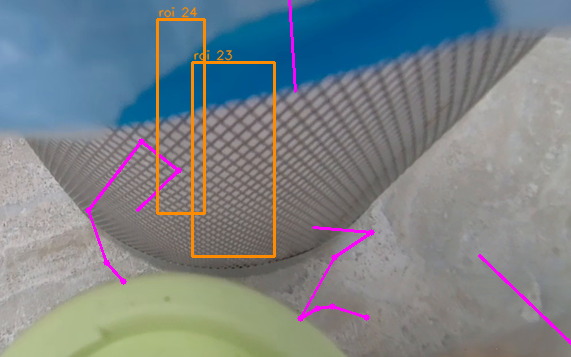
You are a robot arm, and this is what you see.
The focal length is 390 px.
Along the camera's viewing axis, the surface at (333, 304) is 0.21 m out.
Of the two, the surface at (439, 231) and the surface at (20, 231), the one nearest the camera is the surface at (20, 231).
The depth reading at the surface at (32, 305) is 0.18 m.
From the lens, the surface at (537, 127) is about 0.30 m away.
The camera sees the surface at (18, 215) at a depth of 0.20 m.
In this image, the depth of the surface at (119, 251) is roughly 0.20 m.
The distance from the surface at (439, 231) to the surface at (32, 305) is 0.23 m.
